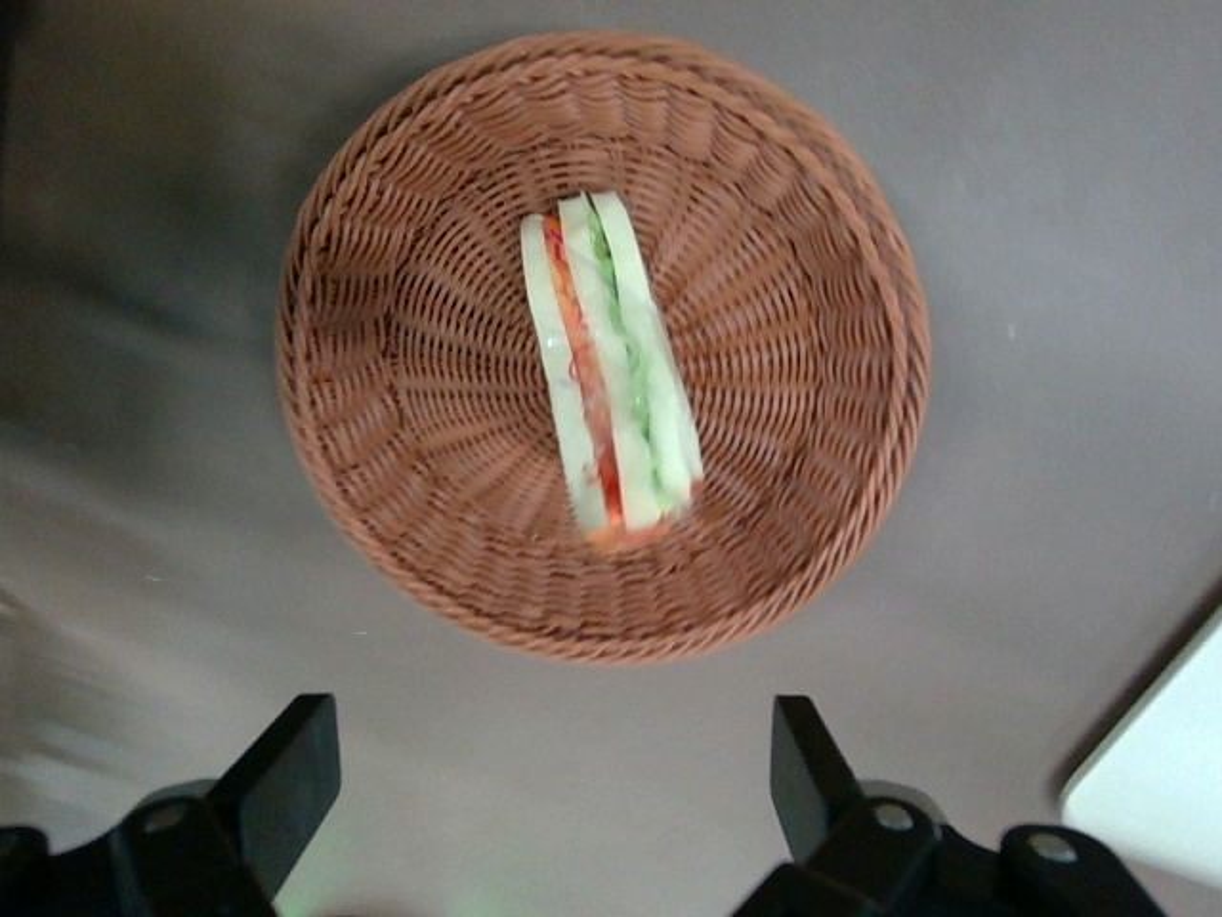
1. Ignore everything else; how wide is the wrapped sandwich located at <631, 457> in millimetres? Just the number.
50
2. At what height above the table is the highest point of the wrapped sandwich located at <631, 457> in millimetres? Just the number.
128
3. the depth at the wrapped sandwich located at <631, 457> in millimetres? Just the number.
277
